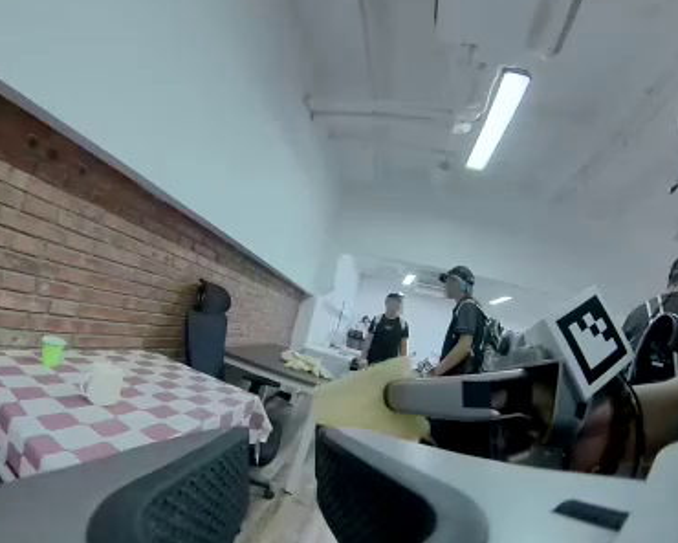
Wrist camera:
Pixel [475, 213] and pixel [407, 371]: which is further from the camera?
Pixel [475, 213]
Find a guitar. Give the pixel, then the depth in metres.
The camera can't see the guitar from here.
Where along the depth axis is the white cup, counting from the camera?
~0.50 m
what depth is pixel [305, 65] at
~2.05 m
